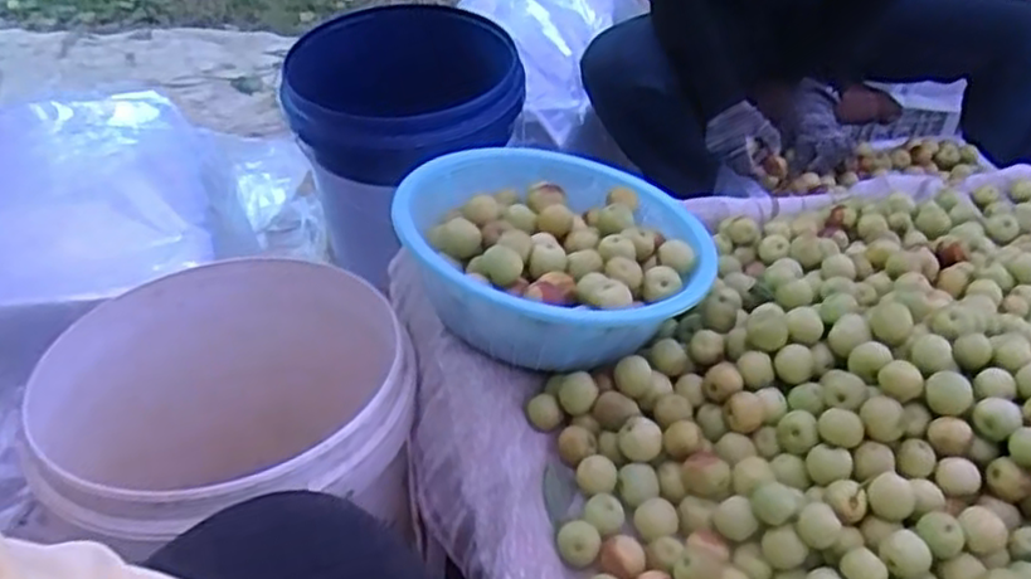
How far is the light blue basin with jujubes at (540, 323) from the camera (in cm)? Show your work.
Opposite edges: (391, 203), (707, 293)
Actual size ~ 29.1 cm
Size in pixels = sqrt((707 - 391)**2 + (293 - 203)**2) = 329 px
Focal length ~ 850 px
Depth = focal length * actual size / size in pixels = 850 * 29.1 / 329 = 75.2 cm
